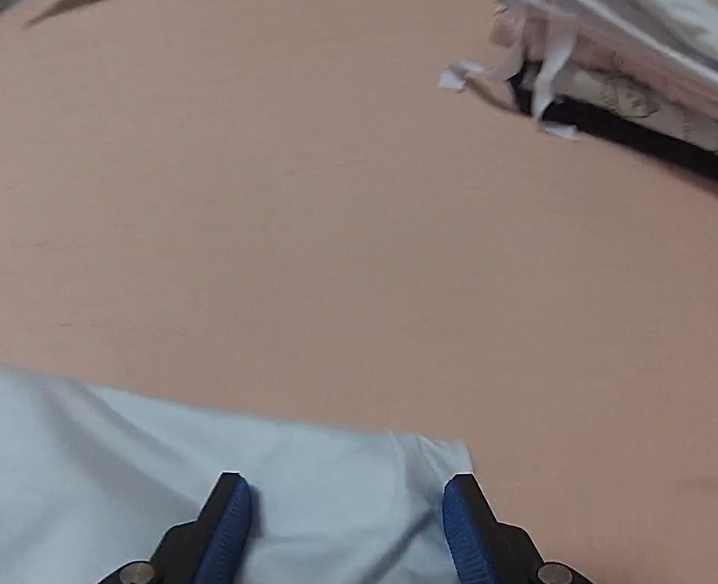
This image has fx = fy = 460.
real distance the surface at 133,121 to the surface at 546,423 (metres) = 0.297
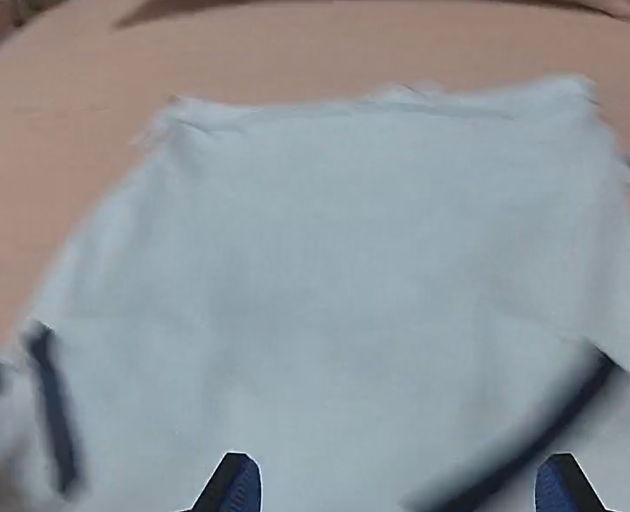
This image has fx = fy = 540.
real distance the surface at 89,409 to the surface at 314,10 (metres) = 0.579
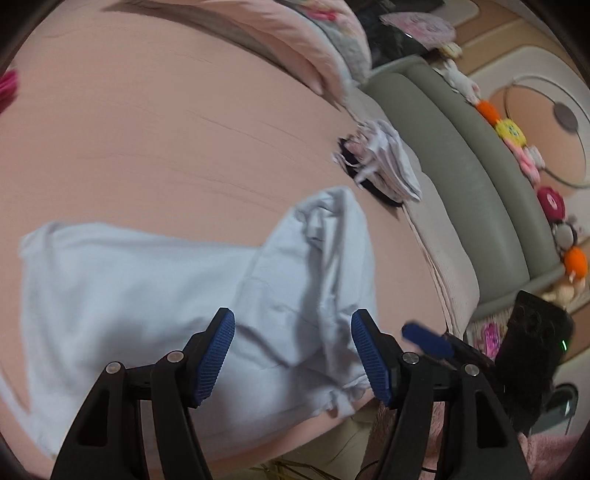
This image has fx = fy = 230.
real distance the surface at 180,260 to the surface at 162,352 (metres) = 0.062
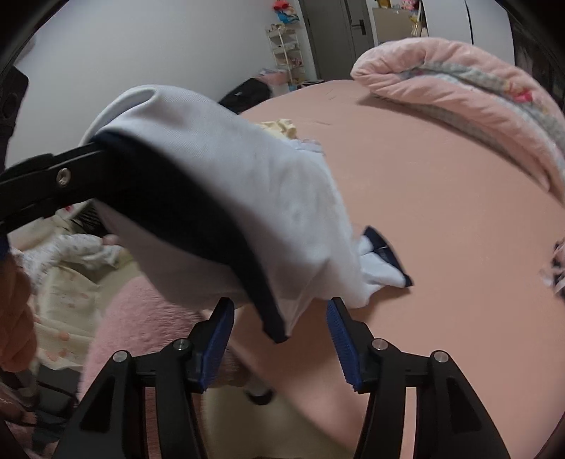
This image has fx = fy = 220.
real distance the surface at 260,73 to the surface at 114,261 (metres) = 2.232
